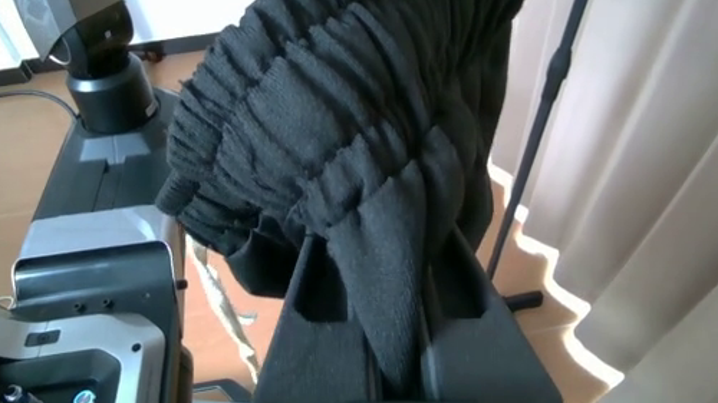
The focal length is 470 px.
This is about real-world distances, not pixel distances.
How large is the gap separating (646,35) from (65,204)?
1054 millimetres

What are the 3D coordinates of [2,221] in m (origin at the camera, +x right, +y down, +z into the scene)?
(-1.349, 0.076, 1.664)

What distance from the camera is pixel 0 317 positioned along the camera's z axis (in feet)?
1.18

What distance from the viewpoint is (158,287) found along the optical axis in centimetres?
42.3

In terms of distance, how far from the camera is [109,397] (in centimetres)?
34.7

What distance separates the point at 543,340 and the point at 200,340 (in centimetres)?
101.3

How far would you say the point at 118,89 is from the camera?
0.49m

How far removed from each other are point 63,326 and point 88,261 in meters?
0.07

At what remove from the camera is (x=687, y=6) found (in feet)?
2.71

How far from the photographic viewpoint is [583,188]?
49.09 inches

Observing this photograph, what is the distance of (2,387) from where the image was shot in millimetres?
334

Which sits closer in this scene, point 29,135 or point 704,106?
point 704,106

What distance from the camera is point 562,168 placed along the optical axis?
133.0cm

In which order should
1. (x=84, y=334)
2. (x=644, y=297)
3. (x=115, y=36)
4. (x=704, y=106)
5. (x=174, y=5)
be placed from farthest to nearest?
(x=174, y=5), (x=644, y=297), (x=704, y=106), (x=115, y=36), (x=84, y=334)

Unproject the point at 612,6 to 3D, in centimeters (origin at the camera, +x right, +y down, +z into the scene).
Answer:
(55.1, -42.5, 100.3)

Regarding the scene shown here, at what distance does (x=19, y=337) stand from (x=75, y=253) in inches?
3.39

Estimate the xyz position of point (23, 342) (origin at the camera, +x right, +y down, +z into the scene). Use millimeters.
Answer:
(-276, 116, 363)

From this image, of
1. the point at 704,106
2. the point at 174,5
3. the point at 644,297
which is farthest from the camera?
the point at 174,5

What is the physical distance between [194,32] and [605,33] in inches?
78.20

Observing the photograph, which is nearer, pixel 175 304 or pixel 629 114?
pixel 175 304

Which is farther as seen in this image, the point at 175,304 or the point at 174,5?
the point at 174,5

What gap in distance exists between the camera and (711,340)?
900 millimetres

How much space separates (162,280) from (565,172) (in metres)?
1.19
